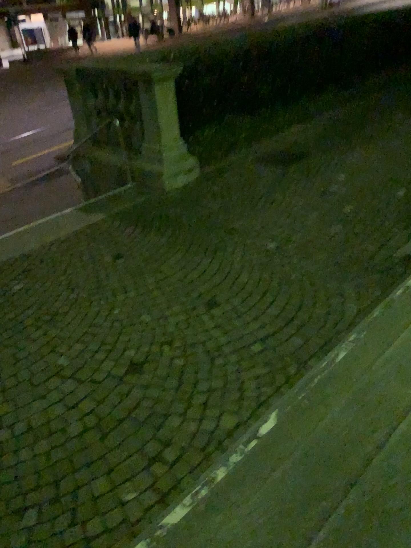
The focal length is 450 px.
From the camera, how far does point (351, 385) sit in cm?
241

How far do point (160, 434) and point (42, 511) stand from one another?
682 mm

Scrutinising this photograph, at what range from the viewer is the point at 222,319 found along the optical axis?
337cm

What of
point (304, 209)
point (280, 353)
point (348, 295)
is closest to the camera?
point (280, 353)

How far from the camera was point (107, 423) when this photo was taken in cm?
265

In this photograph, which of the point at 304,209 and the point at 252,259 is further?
the point at 304,209

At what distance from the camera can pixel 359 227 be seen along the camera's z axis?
167 inches

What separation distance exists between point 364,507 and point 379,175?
4050mm

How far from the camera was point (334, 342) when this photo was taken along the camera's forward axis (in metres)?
2.97

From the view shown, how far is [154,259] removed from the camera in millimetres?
4355

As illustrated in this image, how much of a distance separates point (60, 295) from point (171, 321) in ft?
3.82

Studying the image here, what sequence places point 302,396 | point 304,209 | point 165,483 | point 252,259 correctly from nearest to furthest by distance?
point 165,483 < point 302,396 < point 252,259 < point 304,209

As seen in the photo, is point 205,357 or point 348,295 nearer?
point 205,357

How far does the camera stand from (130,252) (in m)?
4.55

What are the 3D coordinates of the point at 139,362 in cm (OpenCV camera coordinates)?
(-45, 64, 309)

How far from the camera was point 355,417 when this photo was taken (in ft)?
7.01

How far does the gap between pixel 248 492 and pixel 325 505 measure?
15.6 inches

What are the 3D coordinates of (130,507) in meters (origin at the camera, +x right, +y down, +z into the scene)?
(-0.35, 1.13, 2.13)

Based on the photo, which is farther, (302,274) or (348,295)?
(302,274)

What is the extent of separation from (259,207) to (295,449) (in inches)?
120

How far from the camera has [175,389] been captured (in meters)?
2.83

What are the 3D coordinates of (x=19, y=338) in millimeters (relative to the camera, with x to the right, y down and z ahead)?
(-1437, 544, 3508)

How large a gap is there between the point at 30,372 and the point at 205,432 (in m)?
1.38
